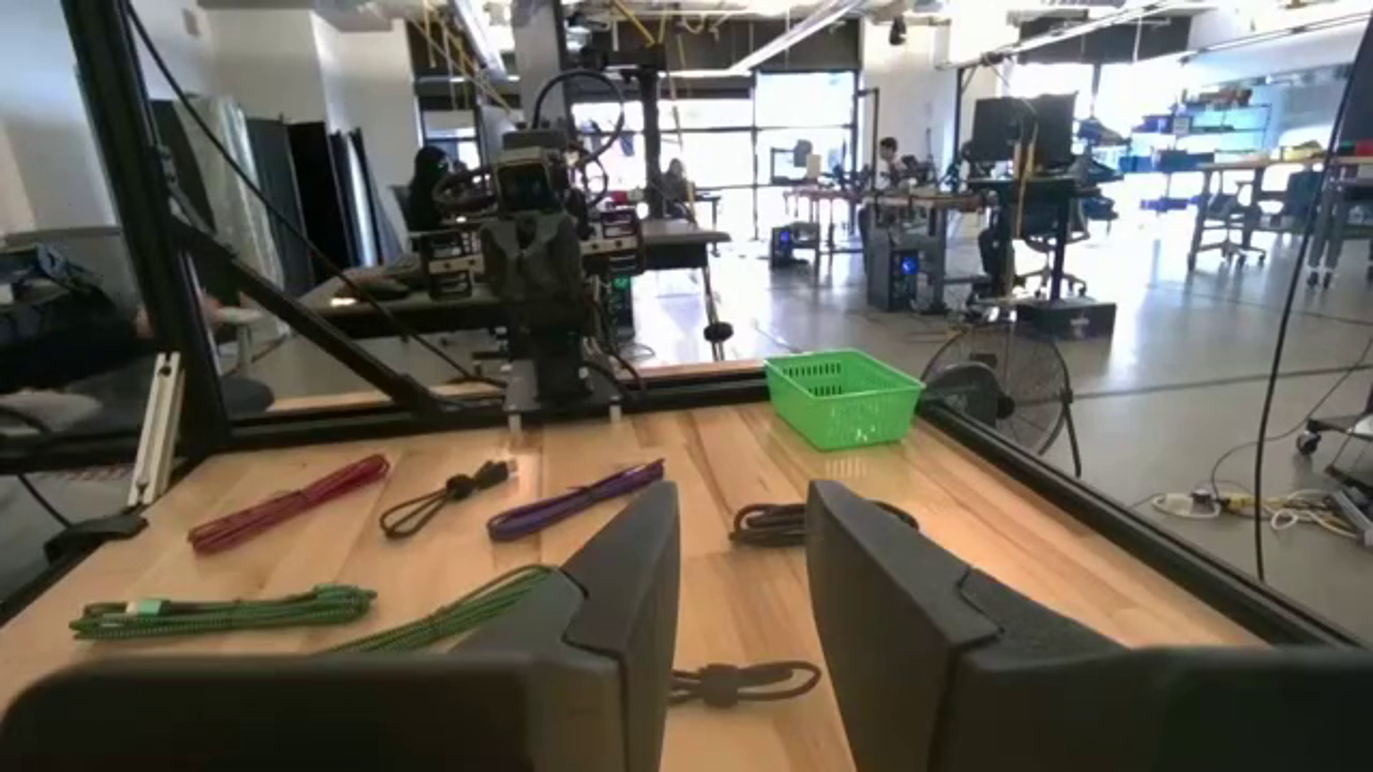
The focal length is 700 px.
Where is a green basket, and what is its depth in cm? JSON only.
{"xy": [846, 399], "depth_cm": 63.3}
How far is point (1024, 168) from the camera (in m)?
4.14
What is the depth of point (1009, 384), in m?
2.37
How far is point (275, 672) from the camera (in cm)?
3.5
